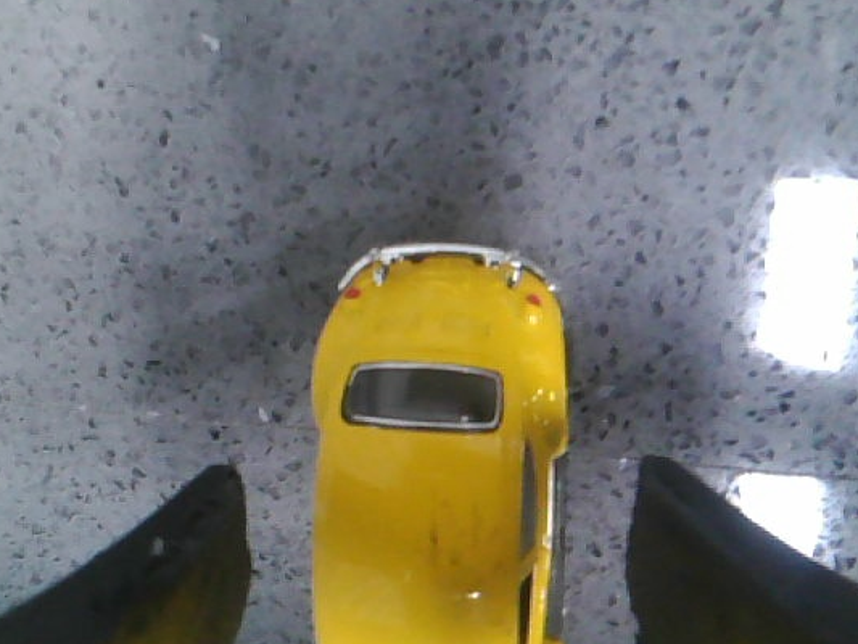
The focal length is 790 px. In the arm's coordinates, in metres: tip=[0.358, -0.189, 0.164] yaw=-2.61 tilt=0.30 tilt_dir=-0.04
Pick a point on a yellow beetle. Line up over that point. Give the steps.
Yellow beetle: pixel (438, 379)
Where the gripper would land: (436, 540)
Gap right in the picture ≈ -0.003 m
Gap up in the picture ≈ 0.023 m
Picture right, in the arm's axes = (cos(yaw), sin(yaw)) = (cos(-2.61), sin(-2.61)) = (-0.862, -0.507)
Picture up, in the arm's axes = (-sin(yaw), cos(yaw)) = (0.507, -0.862)
Move = gap right × picture right + gap up × picture up = -0.003 × (-0.862, -0.507) + 0.023 × (0.507, -0.862) = (0.014, -0.018) m
New position = tip + move = (0.358, -0.189) + (0.014, -0.018) = (0.372, -0.207) m
Length of the move = √(0.014² + (-0.018)²) = 0.023 m
Already lined up (within 0.02 m)? 0.023 ≥ 0.02, so no
